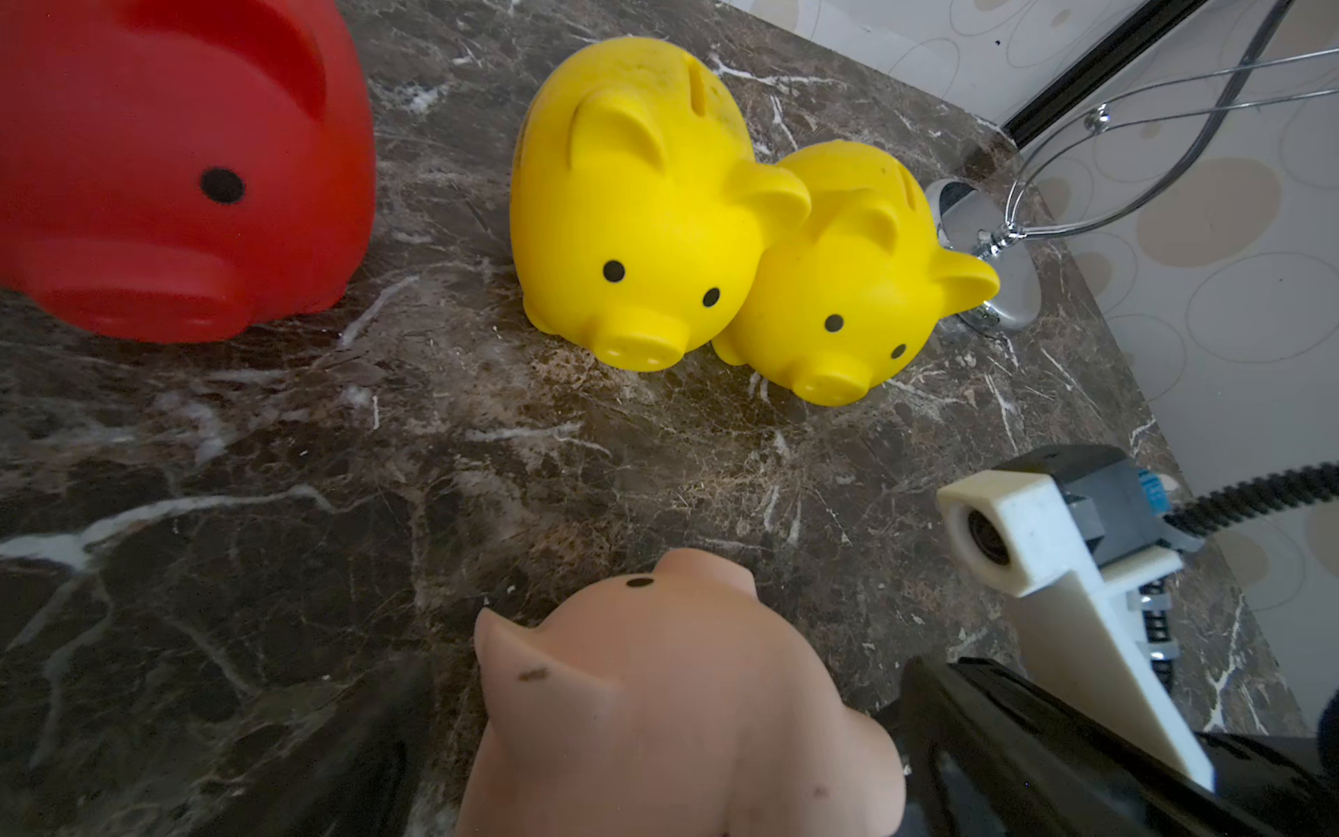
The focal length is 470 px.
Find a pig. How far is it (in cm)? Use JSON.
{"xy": [648, 207], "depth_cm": 14.6}
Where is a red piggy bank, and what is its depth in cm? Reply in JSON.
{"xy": [188, 155], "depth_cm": 10.0}
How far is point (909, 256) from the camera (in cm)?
18.8
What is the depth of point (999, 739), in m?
0.071
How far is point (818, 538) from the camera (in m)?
0.249
